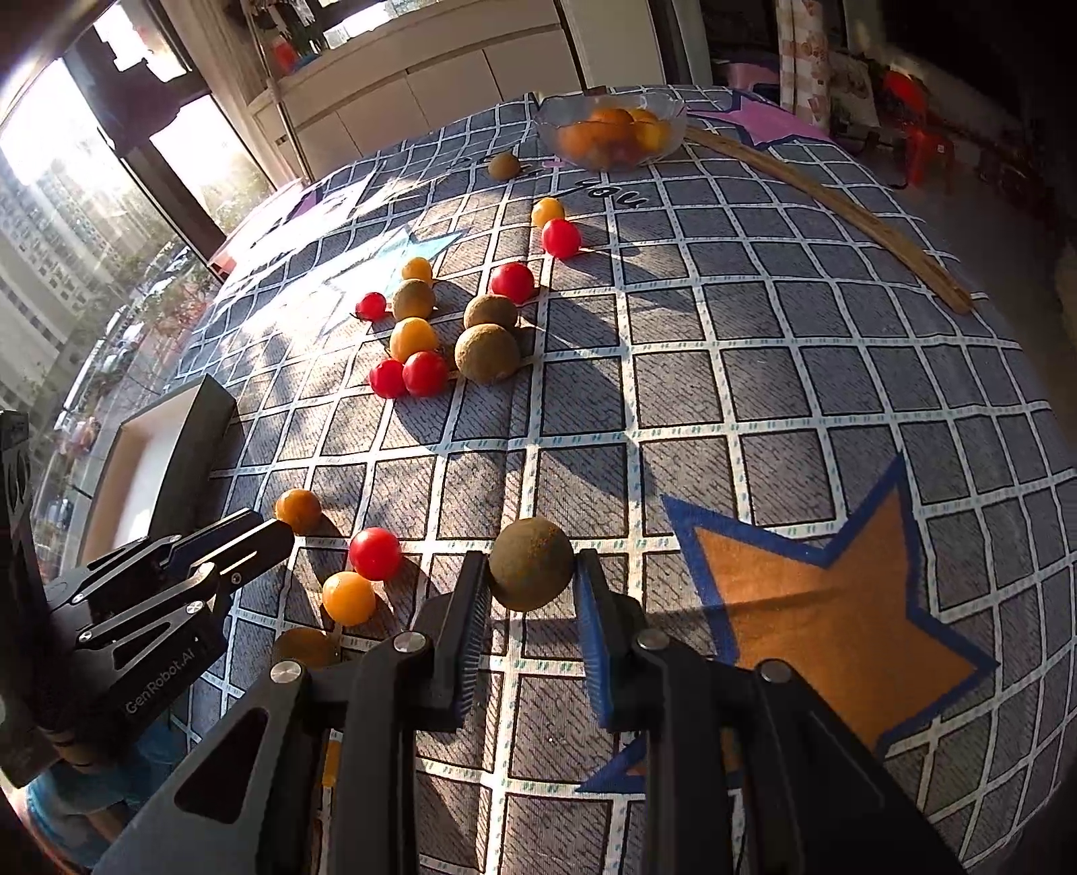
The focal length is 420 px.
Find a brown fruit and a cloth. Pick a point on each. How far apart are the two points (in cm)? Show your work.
Brown fruit: pixel (531, 562), depth ≈ 10.8 cm
Cloth: pixel (773, 403), depth ≈ 14.4 cm
Gap across the image ≈ 11.0 cm
Depth gap = 14.4 - 10.8 = 3.6 cm
Distance = √(gap across the image² + depth gap²) = √(11.0² + 3.6²) = 11.6 cm
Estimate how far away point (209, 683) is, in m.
0.152
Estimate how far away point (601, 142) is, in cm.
24.2
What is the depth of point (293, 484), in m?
0.195
